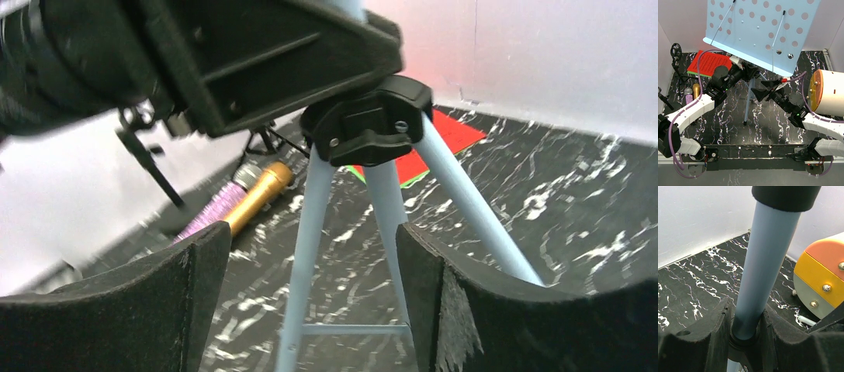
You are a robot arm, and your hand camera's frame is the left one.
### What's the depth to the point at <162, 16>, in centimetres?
Estimated at 11.7 cm.

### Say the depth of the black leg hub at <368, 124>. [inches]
Roughly 5.8 in.

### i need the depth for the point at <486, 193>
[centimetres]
It's 46.7 cm away.

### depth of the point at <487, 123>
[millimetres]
Close to 585 mm.

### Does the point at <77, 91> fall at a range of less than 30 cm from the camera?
yes

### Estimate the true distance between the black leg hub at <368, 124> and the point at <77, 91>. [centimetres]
Around 13.2 cm, point to point.

